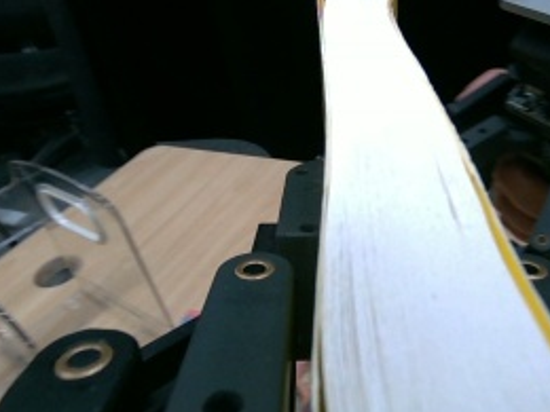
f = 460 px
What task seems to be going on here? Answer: A robot gripper seems to be holding or handling a thick book.
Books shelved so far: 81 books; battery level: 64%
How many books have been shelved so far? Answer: 81 books
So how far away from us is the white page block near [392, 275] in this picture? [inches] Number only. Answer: 3
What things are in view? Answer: There is a thick book seen from its page edges, black gripper parts with brass-coloured rings, a light wooden table and a clear plastic stand or holder.
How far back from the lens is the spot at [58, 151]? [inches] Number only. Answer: 82
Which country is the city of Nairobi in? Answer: Nairobi is in Kenya.
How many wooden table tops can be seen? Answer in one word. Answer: One
